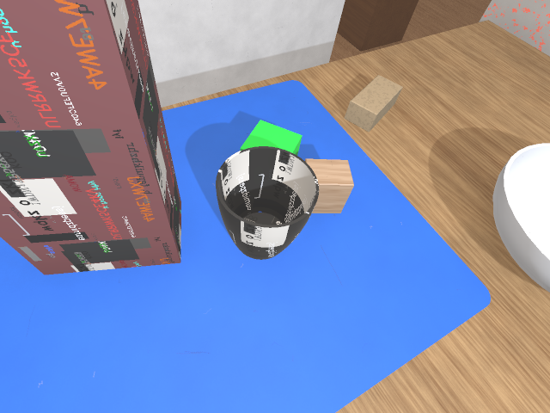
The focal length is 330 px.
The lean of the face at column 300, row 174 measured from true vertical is 4°.
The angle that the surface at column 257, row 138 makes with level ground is 0°.
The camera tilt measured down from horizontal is 54°.
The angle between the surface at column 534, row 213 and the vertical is 83°.
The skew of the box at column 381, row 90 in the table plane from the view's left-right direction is 53°.
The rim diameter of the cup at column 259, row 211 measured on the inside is 5.8 cm.
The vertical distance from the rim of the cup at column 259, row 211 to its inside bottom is 5.9 cm.
